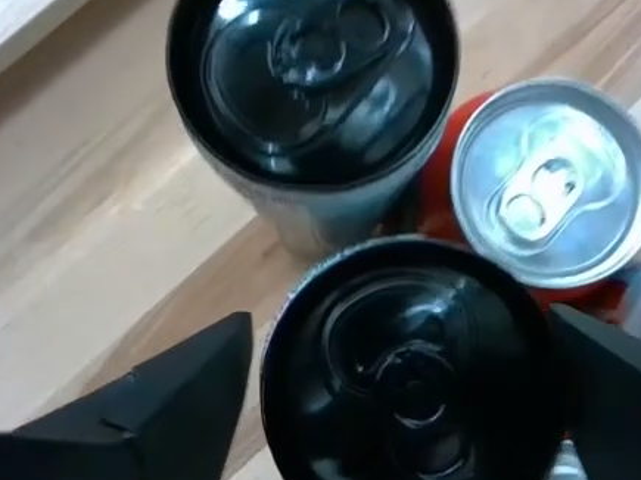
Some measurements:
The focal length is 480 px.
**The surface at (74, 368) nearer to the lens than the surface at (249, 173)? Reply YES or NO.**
NO.

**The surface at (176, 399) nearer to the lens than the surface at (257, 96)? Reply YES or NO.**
YES.

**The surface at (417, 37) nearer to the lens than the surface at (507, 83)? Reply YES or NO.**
YES.

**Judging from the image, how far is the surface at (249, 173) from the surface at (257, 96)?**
0.6 in.

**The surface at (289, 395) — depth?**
3.3 in.

